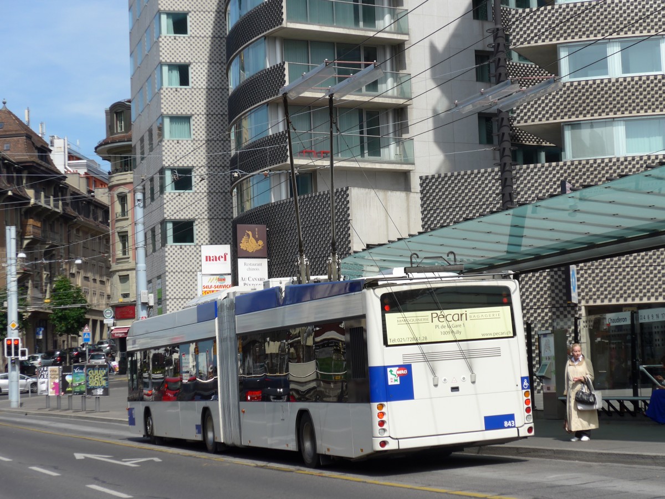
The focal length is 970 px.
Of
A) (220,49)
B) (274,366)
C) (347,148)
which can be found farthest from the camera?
(220,49)

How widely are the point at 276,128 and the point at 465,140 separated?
27.7ft

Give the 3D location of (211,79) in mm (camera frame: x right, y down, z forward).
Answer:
(-6482, -9093, 51906)

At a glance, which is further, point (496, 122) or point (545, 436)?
point (496, 122)

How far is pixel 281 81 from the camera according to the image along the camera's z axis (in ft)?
130

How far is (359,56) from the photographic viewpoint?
137 feet

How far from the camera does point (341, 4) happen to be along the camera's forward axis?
134 ft

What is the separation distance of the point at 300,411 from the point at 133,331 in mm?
10795

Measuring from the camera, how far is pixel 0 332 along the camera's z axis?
78.2 meters

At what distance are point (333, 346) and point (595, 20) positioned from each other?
76.1 feet

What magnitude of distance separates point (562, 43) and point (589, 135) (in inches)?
132

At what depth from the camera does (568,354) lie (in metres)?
20.1

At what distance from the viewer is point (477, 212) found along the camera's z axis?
114 feet

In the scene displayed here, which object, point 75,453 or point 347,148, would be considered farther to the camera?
point 347,148

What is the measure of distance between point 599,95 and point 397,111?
11205 mm

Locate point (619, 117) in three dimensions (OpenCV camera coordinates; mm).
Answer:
(9844, -4509, 33219)

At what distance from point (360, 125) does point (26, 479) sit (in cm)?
2782

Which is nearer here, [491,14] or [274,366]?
[274,366]

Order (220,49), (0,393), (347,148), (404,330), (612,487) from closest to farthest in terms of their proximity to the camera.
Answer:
1. (612,487)
2. (404,330)
3. (347,148)
4. (220,49)
5. (0,393)

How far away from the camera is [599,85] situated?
33.3 m

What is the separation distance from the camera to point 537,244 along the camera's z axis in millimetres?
19047

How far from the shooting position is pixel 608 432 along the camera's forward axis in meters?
17.3

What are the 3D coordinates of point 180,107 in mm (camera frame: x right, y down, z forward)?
(-8055, -7525, 51531)
